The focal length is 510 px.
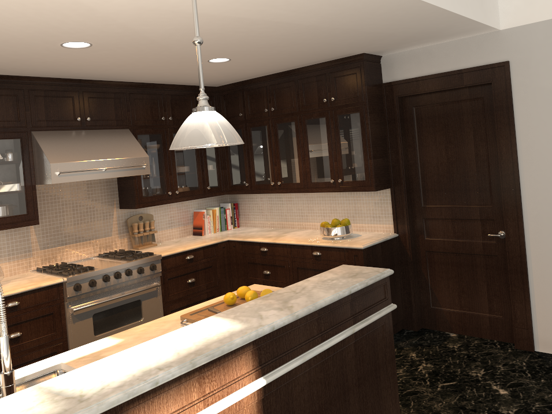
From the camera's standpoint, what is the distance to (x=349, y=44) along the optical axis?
13.2 ft

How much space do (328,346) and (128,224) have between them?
11.3 ft

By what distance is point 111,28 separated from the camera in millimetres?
2971

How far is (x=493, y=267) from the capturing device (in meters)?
4.40

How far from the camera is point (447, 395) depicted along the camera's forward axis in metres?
3.63

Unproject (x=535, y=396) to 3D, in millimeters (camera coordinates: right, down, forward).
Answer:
(1721, 1249, 3503)

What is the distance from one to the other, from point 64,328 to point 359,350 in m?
2.71

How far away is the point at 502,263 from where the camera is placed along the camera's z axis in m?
4.33

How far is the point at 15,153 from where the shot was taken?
13.8ft

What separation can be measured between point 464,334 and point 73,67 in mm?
4042

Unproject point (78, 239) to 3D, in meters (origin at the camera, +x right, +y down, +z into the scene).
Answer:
(-1.88, 0.31, 4.94)

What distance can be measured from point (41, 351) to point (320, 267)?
7.82 ft

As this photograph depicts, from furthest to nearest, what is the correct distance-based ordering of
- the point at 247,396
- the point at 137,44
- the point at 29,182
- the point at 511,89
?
the point at 29,182 > the point at 511,89 > the point at 137,44 > the point at 247,396

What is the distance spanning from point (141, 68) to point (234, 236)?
2090 mm

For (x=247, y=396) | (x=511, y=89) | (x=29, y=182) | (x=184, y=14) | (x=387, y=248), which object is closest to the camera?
(x=247, y=396)

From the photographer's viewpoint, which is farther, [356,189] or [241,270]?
[241,270]

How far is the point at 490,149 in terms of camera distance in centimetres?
424

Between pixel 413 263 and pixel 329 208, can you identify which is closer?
pixel 413 263

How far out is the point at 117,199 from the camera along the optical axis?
5.23 m

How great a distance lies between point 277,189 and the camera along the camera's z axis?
5.39 meters

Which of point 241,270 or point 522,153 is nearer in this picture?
point 522,153

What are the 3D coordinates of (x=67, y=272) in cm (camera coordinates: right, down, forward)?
(-175, 54, 440)

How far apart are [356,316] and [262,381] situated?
0.69m
